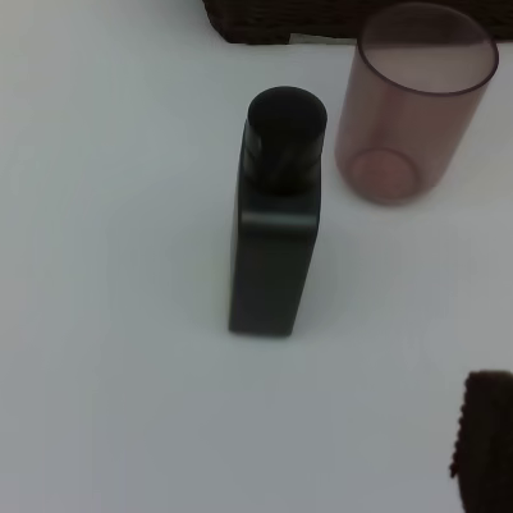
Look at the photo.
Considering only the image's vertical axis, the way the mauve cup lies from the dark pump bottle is up.
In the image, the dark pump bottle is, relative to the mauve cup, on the left.
